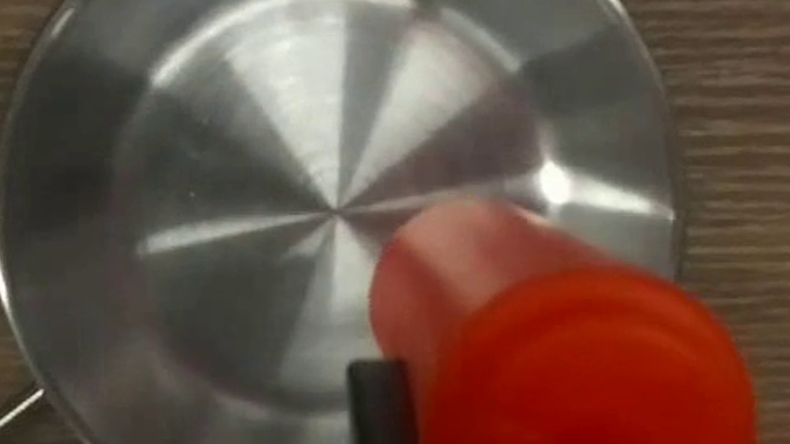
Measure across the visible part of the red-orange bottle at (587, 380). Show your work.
Physical size ≈ 3.5 cm
Edges: (420, 438), (728, 333)
Apparent size = √((728 − 420)² + (438 − 333)²) = 325 px
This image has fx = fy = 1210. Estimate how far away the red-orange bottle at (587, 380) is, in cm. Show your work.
Distance from the camera = focal length × physical size ÷ apparent size = 1210 × 3.5 ÷ 325 = 13.0 cm
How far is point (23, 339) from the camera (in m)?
0.24
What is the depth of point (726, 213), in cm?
26.3
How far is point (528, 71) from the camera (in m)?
0.25
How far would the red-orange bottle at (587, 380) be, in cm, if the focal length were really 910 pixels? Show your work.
Distance from the camera = focal length × physical size ÷ apparent size = 910 × 3.5 ÷ 325 = 9.8 cm
